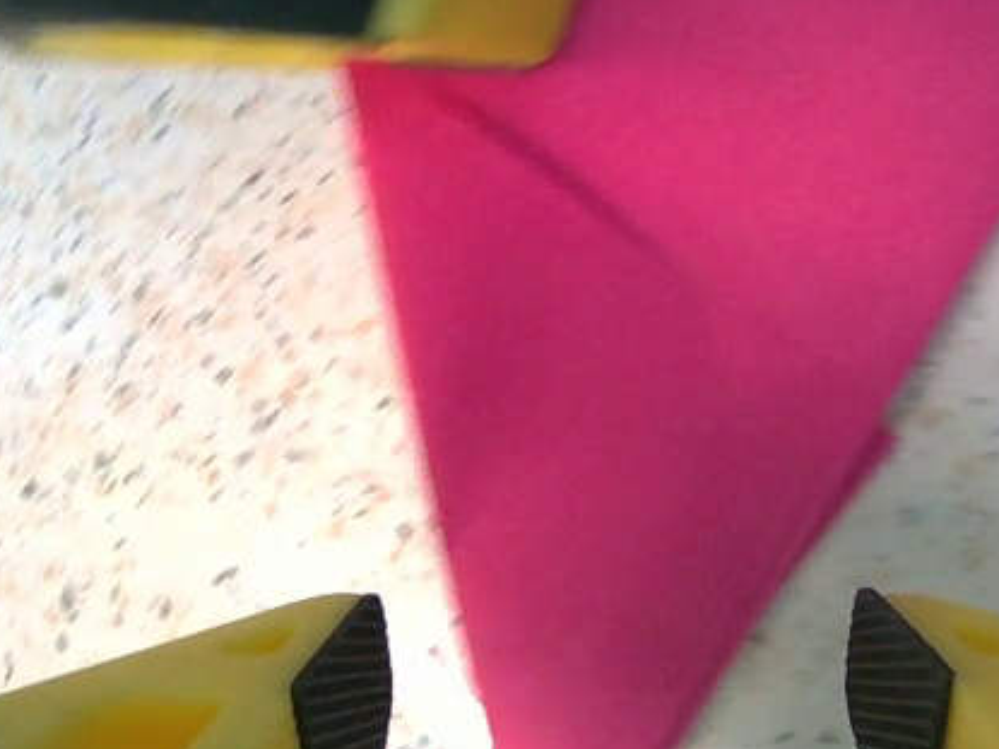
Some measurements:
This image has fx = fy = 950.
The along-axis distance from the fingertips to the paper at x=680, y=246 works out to 62 mm.
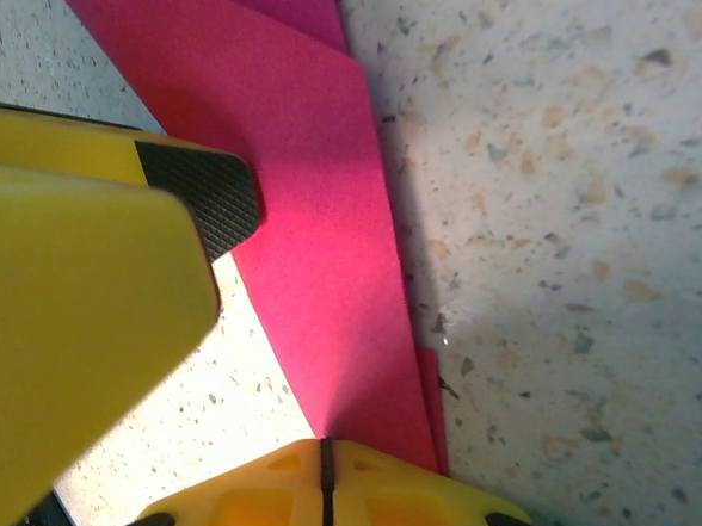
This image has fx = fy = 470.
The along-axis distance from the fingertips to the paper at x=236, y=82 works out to 26 mm.
